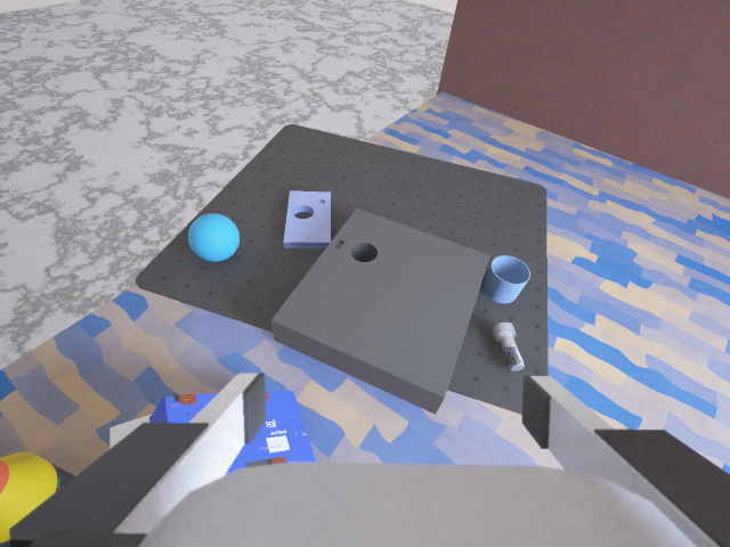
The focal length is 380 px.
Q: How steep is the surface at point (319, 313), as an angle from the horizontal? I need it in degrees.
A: 0 deg.
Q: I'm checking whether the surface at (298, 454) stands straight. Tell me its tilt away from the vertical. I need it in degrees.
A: 55 deg.
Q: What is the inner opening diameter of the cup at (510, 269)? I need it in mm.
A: 47 mm.
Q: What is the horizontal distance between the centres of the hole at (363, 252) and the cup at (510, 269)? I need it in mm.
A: 185 mm.
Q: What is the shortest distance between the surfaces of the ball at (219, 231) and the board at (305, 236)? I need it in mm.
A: 57 mm.
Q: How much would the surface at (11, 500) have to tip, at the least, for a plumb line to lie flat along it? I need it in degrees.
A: 30 deg.
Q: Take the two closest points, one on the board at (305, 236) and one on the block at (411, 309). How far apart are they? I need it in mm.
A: 12 mm.
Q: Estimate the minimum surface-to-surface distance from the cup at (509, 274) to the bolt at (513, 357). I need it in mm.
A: 44 mm.
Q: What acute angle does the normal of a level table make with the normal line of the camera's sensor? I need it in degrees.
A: 42 deg.
